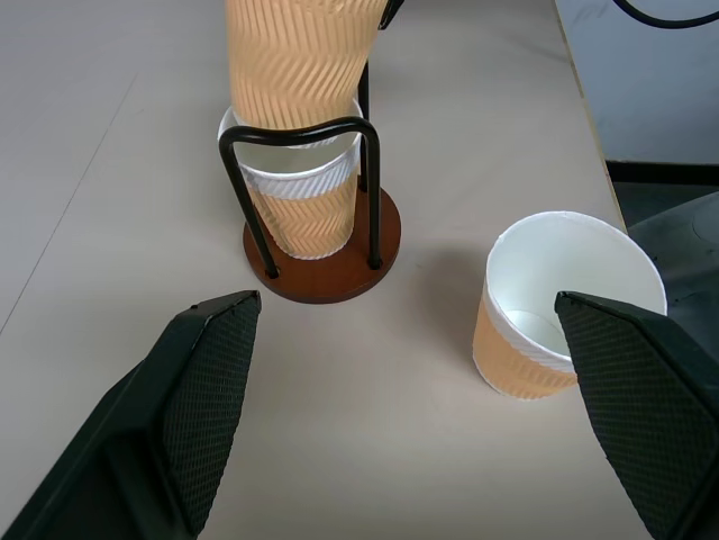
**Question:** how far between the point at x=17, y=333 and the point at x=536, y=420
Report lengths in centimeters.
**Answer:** Roughly 31.1 cm in a straight line.

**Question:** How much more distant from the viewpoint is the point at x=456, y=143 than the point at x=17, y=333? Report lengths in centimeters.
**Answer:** I'd say 6.7 cm.

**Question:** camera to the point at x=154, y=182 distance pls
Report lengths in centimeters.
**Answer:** Approximately 32.8 cm.

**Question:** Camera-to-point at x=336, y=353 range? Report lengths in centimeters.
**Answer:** Maybe 25.8 cm.

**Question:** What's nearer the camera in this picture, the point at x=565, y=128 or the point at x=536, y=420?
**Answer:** The point at x=536, y=420 is closer to the camera.

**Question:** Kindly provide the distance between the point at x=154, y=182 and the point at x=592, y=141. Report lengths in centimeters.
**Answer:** The distance is about 33.3 cm.

